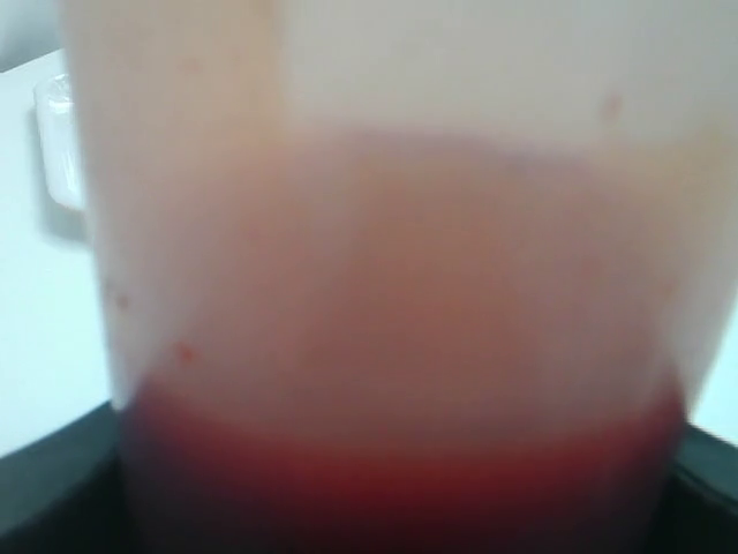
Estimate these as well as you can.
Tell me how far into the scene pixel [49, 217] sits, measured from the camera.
24.1 cm.
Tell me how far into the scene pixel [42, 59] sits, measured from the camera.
41.3 cm.
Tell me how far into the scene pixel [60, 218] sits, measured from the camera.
24.0 cm.
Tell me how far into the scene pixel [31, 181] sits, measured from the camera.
26.8 cm.
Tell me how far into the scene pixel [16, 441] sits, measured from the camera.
15.1 cm.
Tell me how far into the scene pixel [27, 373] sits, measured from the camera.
17.1 cm.
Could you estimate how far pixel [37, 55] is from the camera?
41.6 cm.
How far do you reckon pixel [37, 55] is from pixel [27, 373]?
33.2 cm.
